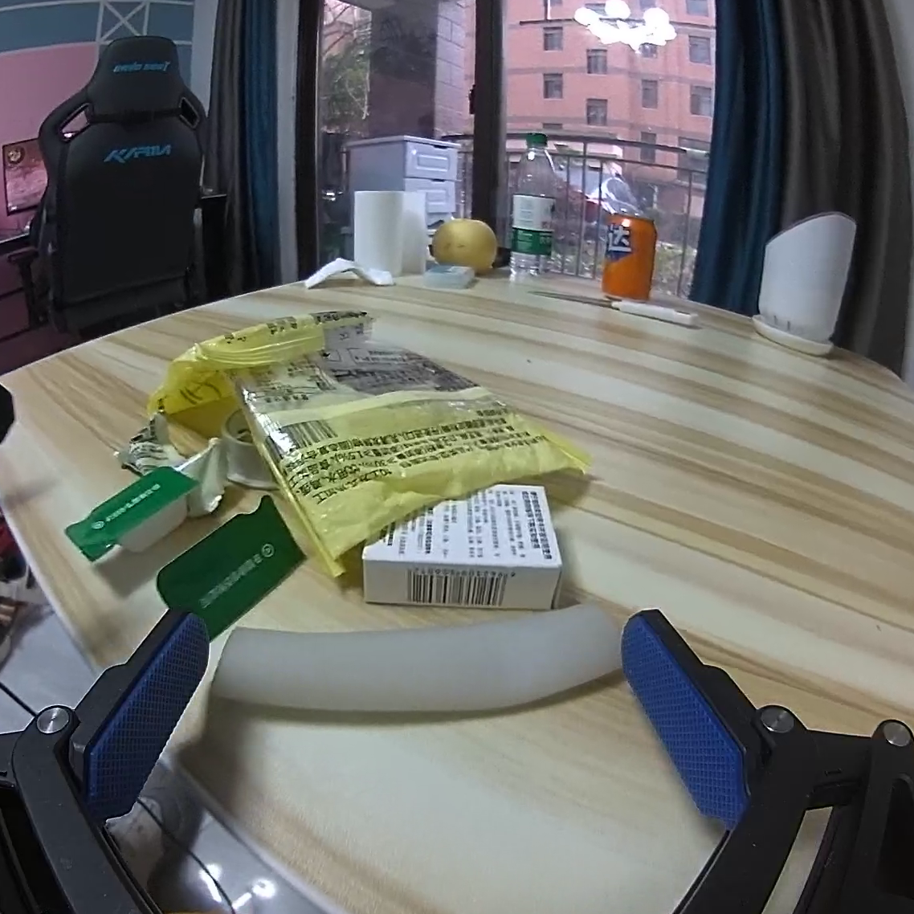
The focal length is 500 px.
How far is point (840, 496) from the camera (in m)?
0.184
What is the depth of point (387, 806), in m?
0.085
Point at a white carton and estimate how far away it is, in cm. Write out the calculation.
Pixel: (486, 549)
Opposite edges: (365, 546), (558, 546)
Span in the image = 558 - 365 = 193 px
Real span ≈ 5.3 cm
Distance = focal length * real span / span in the image = 500 * 5.3 / 193 = 13.7 cm
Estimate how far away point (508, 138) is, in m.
1.433
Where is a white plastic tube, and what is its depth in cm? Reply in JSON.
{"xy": [491, 666], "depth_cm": 10.7}
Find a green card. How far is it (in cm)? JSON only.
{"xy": [218, 578], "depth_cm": 12.7}
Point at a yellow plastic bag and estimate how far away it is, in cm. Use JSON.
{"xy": [365, 434], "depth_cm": 15.4}
